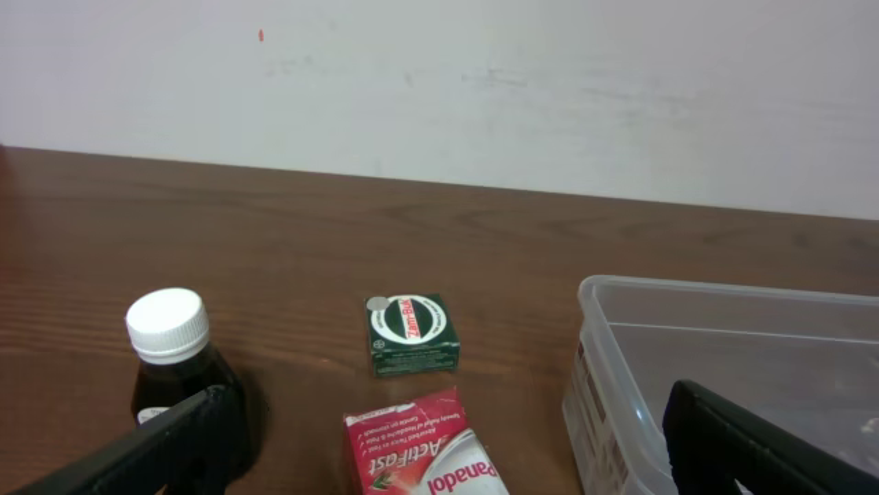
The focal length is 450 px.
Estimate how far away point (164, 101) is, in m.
0.558
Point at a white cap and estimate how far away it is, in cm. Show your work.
Pixel: (166, 318)
Opposite edges: (156, 291), (180, 361)
Span in pixels = sqrt((180 - 156)^2 + (361 - 291)^2) = 74 px
Actual span ≈ 3.4 cm
Depth = focal length * actual span / span in pixels = 450 * 3.4 / 74 = 20.7 cm
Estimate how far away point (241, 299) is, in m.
0.378
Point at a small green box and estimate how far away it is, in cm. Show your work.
Pixel: (414, 337)
Opposite edges: (368, 337), (454, 330)
Span in pixels = sqrt((454 - 368)^2 + (337 - 330)^2) = 86 px
Actual span ≈ 6.4 cm
Depth = focal length * actual span / span in pixels = 450 * 6.4 / 86 = 33.5 cm
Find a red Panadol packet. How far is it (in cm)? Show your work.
Pixel: (416, 453)
Opposite edges: (355, 472), (478, 441)
Span in pixels = sqrt((478 - 355)^2 + (472 - 441)^2) = 127 px
Actual span ≈ 6.6 cm
Depth = focal length * actual span / span in pixels = 450 * 6.6 / 127 = 23.4 cm
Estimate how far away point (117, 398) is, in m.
0.285
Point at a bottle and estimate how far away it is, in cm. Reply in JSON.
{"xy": [184, 366], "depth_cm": 20.1}
